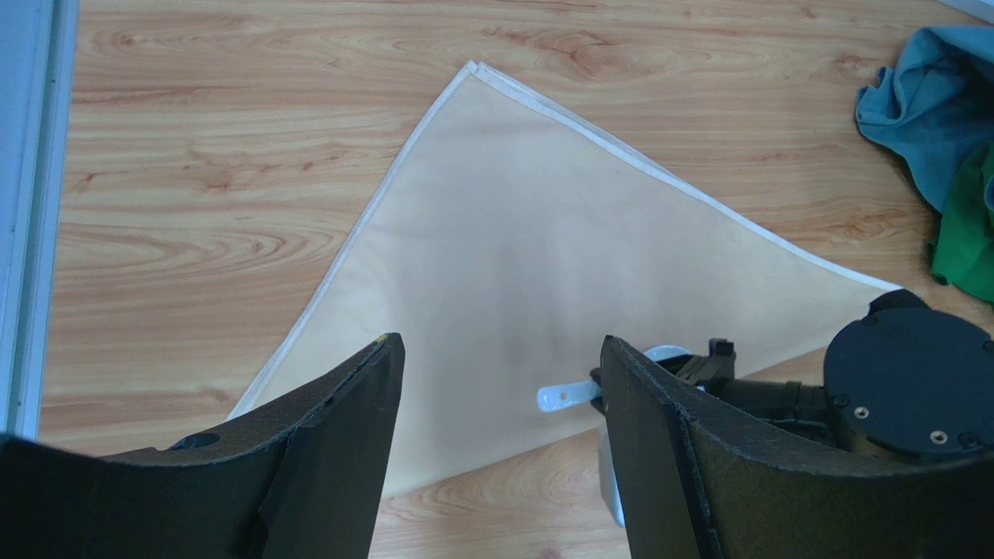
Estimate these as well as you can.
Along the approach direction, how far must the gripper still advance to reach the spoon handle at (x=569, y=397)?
9.6 centimeters.

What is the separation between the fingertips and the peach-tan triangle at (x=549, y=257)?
28.9 centimeters.

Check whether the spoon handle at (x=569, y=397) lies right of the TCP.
Yes.

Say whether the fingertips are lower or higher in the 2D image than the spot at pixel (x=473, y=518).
Higher.

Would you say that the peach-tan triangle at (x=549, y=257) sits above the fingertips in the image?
Yes.

